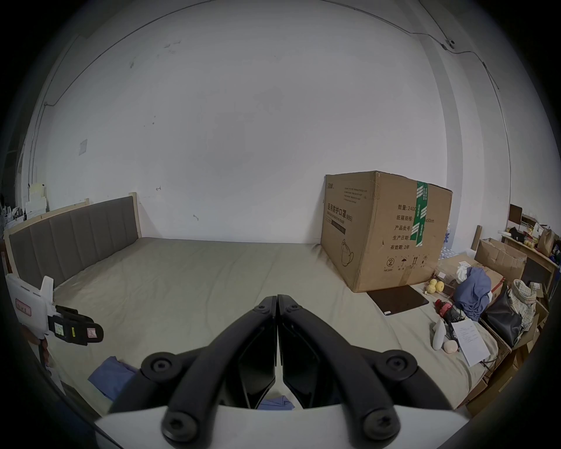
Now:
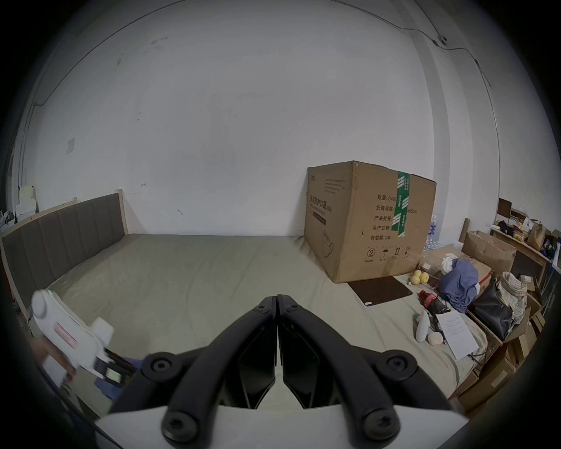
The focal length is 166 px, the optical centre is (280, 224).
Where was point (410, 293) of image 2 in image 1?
[427, 302]
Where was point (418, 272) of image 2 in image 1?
[434, 281]
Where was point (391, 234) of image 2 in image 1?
[410, 244]
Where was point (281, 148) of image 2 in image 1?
[299, 155]
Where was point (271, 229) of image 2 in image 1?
[288, 237]
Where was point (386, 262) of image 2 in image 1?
[404, 271]
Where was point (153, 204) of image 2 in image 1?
[168, 208]
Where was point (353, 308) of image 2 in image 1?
[373, 317]
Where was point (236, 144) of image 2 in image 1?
[254, 151]
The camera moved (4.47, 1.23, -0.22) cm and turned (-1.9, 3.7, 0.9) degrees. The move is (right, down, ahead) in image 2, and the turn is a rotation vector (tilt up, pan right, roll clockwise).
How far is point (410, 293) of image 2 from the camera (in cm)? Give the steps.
In image 1: (427, 302)
Lens distortion: too large to triangulate
Depth ≈ 53.8 cm
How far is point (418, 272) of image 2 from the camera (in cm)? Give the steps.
In image 1: (434, 281)
Lens distortion: too large to triangulate
Depth ≈ 62.7 cm
